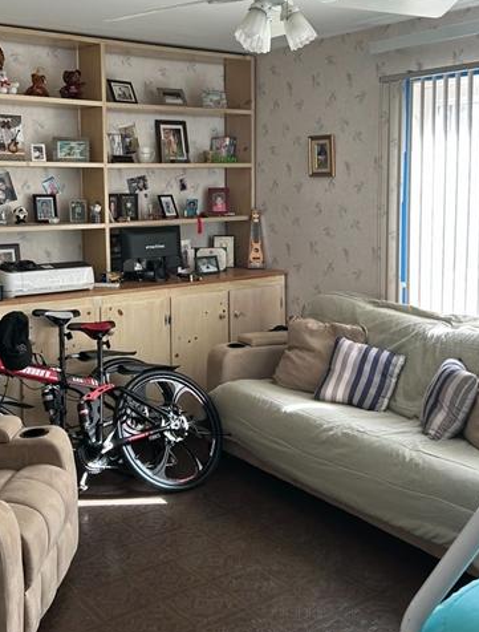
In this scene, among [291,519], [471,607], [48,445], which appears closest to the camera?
[471,607]

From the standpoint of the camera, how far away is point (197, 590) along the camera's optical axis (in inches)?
124

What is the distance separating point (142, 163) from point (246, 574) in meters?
2.74

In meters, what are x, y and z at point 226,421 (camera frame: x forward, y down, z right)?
(4.31, 0.57, -0.07)

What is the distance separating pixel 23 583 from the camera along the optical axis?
2.57 m

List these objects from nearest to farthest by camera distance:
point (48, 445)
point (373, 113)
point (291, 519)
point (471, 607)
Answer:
point (471, 607)
point (48, 445)
point (291, 519)
point (373, 113)

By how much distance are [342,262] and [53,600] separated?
2.80 metres

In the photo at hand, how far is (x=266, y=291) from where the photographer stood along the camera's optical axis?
5.39m

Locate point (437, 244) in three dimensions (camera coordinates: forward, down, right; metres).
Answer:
(4.41, -0.40, 1.11)

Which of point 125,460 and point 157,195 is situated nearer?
point 125,460

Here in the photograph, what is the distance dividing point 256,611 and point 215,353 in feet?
5.95

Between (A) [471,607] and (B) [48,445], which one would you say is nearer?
(A) [471,607]

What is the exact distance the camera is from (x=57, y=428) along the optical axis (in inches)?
132

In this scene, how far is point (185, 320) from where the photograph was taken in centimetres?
499

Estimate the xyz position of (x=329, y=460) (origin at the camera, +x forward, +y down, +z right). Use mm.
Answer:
(3628, 649, 409)

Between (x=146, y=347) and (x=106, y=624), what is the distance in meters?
2.15

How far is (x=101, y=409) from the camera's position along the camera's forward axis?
13.6ft

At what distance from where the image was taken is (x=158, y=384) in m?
4.43

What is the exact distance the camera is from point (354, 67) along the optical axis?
4722mm

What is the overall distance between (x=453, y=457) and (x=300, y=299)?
228cm

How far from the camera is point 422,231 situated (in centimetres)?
447

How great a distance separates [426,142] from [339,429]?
174 centimetres

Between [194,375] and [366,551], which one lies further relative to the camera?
[194,375]
